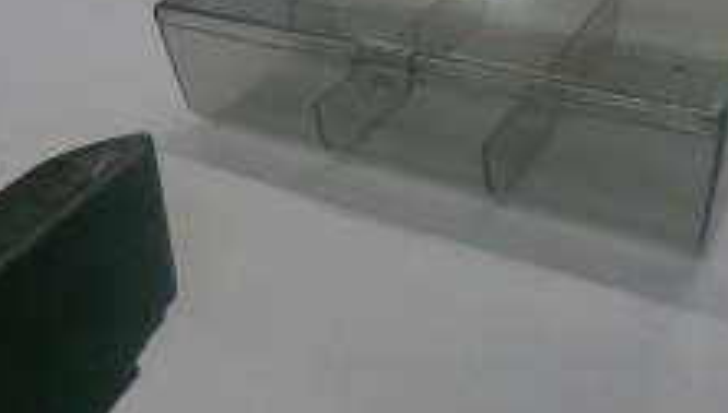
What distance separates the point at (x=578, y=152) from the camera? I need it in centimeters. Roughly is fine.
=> 18 centimeters
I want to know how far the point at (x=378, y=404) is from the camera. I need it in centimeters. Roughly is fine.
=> 16 centimeters
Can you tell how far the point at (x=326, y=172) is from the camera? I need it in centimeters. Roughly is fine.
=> 24 centimeters
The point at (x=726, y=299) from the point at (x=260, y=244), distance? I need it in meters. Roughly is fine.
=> 0.13 meters
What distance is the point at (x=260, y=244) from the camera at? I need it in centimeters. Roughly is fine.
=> 21 centimeters
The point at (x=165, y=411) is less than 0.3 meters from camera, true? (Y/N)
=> Y
